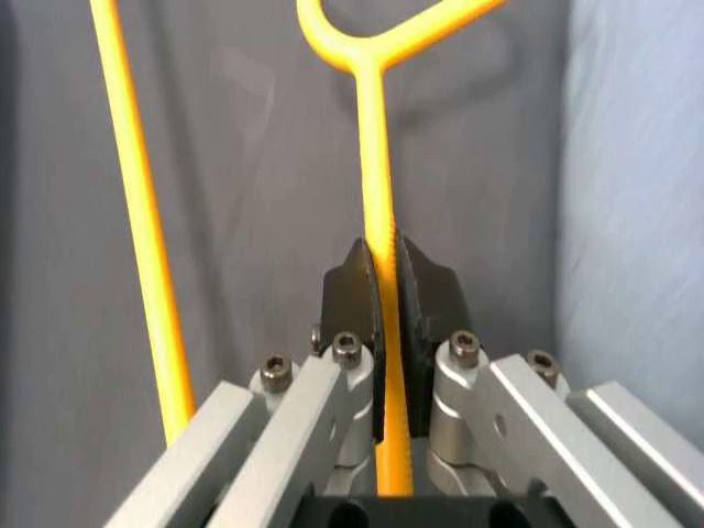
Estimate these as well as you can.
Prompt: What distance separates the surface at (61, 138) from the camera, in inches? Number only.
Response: 7.5

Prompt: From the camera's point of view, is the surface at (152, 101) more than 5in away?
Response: Yes

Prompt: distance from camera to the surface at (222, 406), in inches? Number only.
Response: 2.9

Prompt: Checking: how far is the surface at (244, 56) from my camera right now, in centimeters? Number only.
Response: 20.1

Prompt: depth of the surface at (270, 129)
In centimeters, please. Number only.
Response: 19.3

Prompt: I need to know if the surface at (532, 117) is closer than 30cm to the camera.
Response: Yes

